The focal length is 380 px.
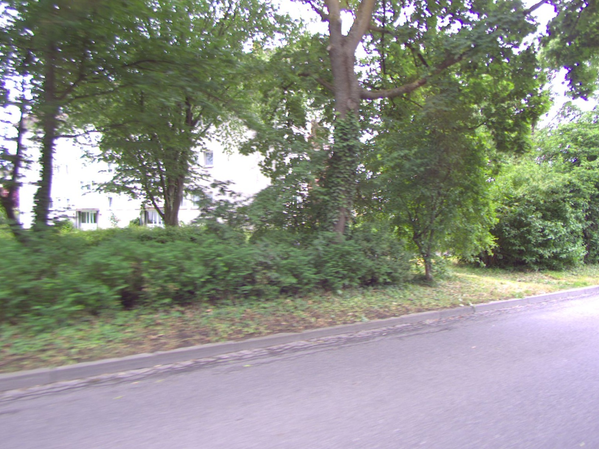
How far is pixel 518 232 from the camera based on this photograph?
12618 millimetres

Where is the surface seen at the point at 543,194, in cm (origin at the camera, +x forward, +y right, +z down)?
(1295, 794, -95)

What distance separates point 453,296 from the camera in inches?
311

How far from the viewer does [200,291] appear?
551cm

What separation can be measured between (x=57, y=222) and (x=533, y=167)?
14.7 m

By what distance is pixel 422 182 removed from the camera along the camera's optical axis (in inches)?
346

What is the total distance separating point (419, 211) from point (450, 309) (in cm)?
285

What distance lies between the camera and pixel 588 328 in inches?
255

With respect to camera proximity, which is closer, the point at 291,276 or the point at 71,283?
the point at 71,283

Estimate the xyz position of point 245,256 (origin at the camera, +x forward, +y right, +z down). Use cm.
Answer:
(615, -88, 50)

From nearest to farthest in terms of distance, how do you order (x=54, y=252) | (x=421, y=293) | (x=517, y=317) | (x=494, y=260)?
(x=54, y=252) < (x=517, y=317) < (x=421, y=293) < (x=494, y=260)

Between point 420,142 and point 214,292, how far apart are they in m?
6.44

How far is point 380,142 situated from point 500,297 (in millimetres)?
4085

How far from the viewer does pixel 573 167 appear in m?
13.5

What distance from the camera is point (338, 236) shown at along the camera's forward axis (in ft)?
24.2

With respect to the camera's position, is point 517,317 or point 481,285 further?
point 481,285

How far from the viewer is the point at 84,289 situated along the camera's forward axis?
4.59 m

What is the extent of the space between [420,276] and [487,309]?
188cm

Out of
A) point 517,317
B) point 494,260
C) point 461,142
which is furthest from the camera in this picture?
point 494,260

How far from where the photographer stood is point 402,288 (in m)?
8.12

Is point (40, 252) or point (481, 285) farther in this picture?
point (481, 285)

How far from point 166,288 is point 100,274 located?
87 centimetres

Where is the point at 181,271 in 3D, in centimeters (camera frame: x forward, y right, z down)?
(580, -185, 71)
